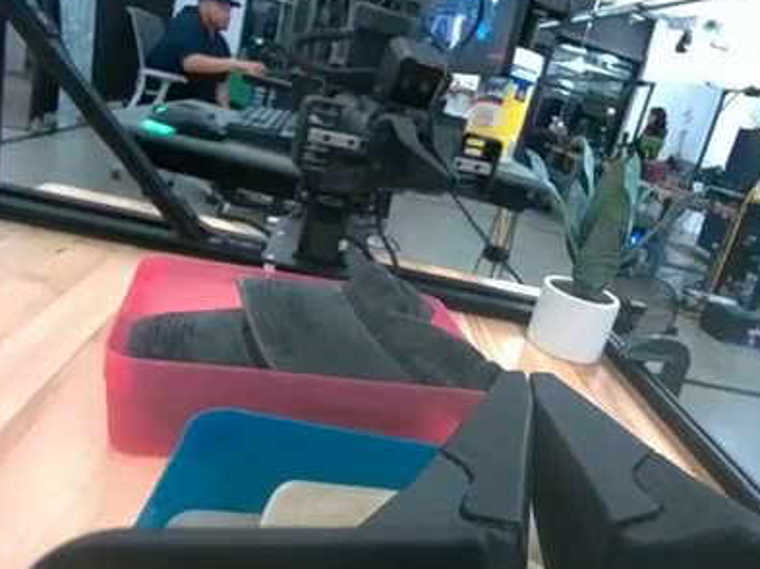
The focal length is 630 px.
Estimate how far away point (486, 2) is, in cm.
110.9
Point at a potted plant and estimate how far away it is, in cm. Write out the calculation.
Location: (579, 306)
Edges: (577, 360), (583, 190)
Size in pixels = √((583 - 577)² + (360 - 190)²) = 170 px
Physical size ≈ 19.6 cm
Depth = focal length · physical size / size in pixels = 630 · 19.6 / 170 = 72.6 cm
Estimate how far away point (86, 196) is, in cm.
75.2
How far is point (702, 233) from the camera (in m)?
4.240
